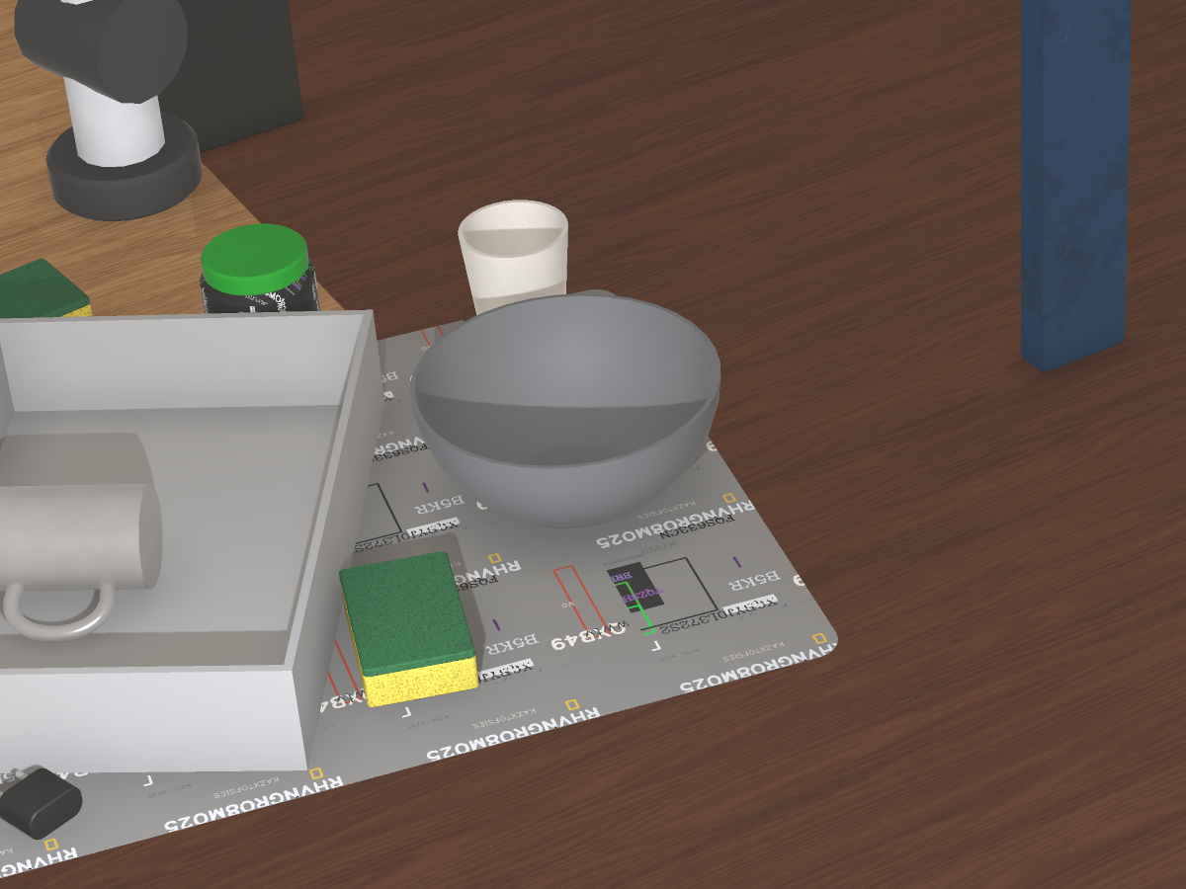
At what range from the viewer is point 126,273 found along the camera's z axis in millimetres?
2460

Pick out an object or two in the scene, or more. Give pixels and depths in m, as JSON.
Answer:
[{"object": "mug", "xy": [77, 547], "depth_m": 2.094}, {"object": "sponge", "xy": [408, 629], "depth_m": 2.042}]

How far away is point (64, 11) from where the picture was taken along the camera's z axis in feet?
8.05

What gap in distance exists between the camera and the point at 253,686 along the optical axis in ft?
6.41

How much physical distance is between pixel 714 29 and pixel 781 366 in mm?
806

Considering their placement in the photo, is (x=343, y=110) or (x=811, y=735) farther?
(x=343, y=110)

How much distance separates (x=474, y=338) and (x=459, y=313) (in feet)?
5.64

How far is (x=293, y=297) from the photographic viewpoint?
227.2cm

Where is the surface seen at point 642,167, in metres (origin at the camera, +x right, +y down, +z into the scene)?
(0.061, -0.341, 4.180)

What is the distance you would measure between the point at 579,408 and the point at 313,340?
7.25 inches

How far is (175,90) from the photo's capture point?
4.22 meters

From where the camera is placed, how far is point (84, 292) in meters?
2.44

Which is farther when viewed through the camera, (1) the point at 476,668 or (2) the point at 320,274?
(2) the point at 320,274

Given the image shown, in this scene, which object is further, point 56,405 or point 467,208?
point 467,208

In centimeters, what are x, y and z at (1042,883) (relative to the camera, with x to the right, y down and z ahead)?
(40.7, 39.8, 308.1)

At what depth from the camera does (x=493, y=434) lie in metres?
2.23

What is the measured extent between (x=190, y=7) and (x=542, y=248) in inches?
79.96

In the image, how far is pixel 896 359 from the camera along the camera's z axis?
3.79 meters
